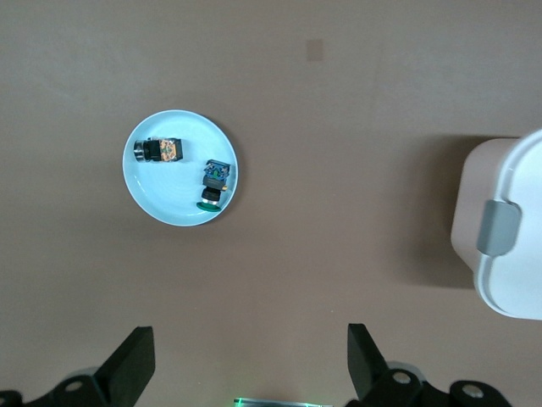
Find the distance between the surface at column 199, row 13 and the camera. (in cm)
47.6
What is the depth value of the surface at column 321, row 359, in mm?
614
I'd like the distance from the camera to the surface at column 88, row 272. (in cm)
59.6
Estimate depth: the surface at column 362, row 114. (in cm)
49.9
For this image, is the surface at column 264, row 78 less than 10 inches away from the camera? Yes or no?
no
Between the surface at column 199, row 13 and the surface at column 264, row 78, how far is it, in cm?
13.1
